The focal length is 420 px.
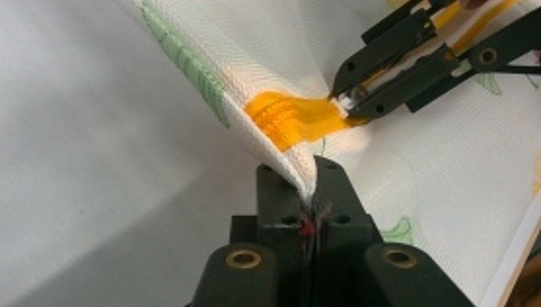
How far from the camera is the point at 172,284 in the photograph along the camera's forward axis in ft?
0.37

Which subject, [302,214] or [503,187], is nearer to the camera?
[302,214]

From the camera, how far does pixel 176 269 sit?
11.6cm

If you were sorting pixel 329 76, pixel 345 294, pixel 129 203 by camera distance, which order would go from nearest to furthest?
pixel 345 294
pixel 129 203
pixel 329 76

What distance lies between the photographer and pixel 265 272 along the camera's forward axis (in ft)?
0.23

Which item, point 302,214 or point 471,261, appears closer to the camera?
point 302,214

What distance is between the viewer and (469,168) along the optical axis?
211 mm

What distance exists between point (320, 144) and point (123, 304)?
0.10 meters

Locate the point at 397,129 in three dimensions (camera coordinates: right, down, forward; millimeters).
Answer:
(59, -11, 198)

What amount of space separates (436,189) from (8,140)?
169 millimetres

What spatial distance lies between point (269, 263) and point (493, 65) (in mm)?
121

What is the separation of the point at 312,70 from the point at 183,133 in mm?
79

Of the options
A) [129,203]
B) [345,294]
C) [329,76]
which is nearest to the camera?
[345,294]

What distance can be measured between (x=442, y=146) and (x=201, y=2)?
130 mm

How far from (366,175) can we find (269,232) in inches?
4.18

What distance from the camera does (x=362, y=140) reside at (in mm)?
186

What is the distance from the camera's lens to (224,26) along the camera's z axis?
165 mm

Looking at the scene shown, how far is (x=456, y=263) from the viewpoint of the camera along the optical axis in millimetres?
187

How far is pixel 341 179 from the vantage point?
0.10 meters

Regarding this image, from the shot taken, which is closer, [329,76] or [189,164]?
[189,164]

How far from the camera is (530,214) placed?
22.2cm

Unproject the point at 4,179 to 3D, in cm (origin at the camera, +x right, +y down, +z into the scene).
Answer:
(-6.6, 0.7, 10.3)

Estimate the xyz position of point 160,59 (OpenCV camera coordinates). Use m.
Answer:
(-0.034, -0.029, 0.132)
